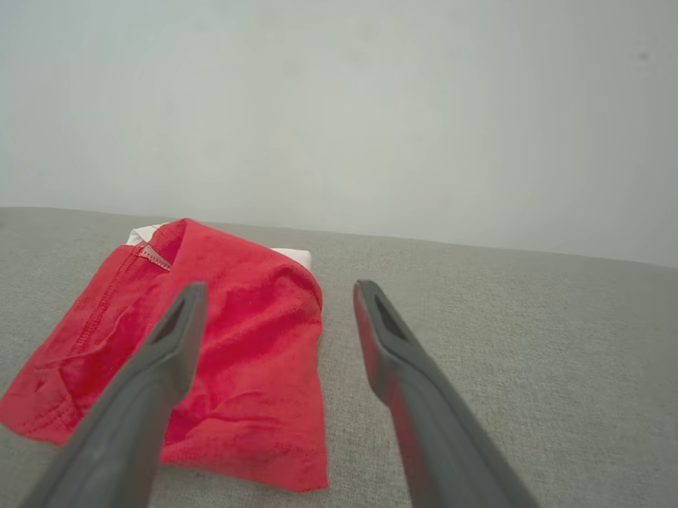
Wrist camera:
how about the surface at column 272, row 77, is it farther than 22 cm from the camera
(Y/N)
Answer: Y
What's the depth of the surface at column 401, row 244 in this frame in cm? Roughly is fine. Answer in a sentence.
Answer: In this image, the depth of the surface at column 401, row 244 is roughly 44 cm.
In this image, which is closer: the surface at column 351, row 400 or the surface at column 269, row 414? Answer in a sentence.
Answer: From the camera's viewpoint, the closer of the surface at column 351, row 400 and the surface at column 269, row 414 is the surface at column 269, row 414.
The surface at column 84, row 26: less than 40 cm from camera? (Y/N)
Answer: N
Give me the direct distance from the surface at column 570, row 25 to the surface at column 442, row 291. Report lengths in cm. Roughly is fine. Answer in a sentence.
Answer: The actual distance between the surface at column 570, row 25 and the surface at column 442, row 291 is close to 38 cm.
